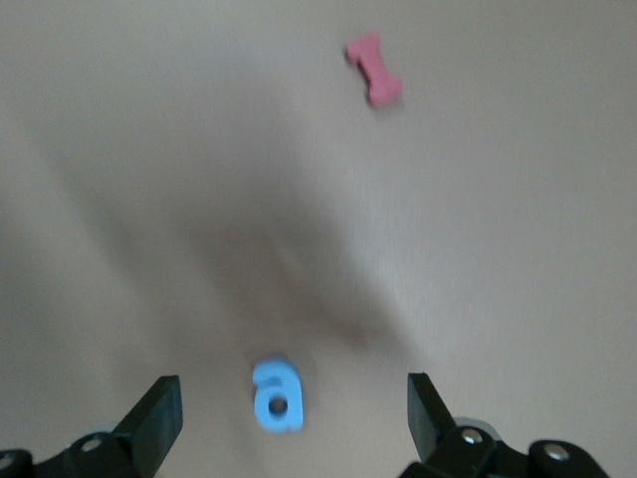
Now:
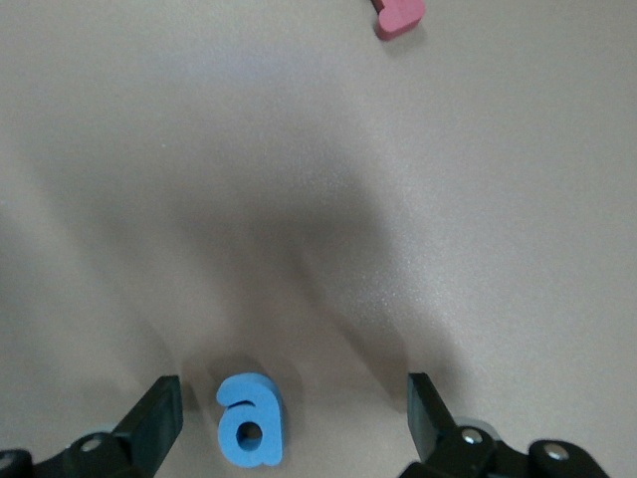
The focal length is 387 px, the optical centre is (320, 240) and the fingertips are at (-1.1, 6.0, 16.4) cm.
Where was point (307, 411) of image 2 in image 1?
[321, 387]
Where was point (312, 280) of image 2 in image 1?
[301, 284]
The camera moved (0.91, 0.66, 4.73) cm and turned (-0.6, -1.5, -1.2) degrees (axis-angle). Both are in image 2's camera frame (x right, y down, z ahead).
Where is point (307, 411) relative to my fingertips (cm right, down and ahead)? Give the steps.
Match in image 1: (321, 387)
Lens distortion: small
Corrected for the turn = (321, 387) rotated by (0.6, 1.5, 1.2) degrees = (328, 383)
Parallax in y = 383 - 411 = -28 px
Pixels from centre = 383 - 240 = 143 px
Depth = (focal length * move down - pixels from centre * move ahead) / parallax = (387 * 0.66 - 143 * 4.73) / (-28) = (255.42 - 676.39) / (-28) = -420.97 / (-28) = 15.0 cm
Right of the camera = (x - centre x) * depth / focal length = (307 - 320) * 15.0 / 387 = -0.5 cm
Down from the camera = (y - centre y) * depth / focal length = (411 - 240) * 15.0 / 387 = 6.6 cm
Offset = (right, down, depth) - fingertips = (-0.5, 6.6, 15.0) - (-1.1, 6.0, 16.4) = (0.6, 0.6, -1.4) cm
Between the fingers? yes
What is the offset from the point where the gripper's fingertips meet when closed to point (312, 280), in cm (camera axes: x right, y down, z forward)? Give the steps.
Match in image 1: (301, 284)
Lens distortion: small
Corrected for the turn = (301, 284) rotated by (0.6, 1.5, 1.2) degrees = (310, 280)
Parallax in x = 310 - 312 = -2 px, too small to triangulate
Estimated depth ≈ 14.8 cm
Right of the camera = (x - centre x) * depth / focal length = (312 - 320) * 14.8 / 387 = -0.3 cm
Down from the camera = (y - centre y) * depth / focal length = (280 - 240) * 14.8 / 387 = 1.5 cm
Offset = (right, down, depth) - fingertips = (-0.3, 1.5, 14.8) - (-1.1, 6.0, 16.4) = (0.8, -4.5, -1.6) cm
Between the fingers? no
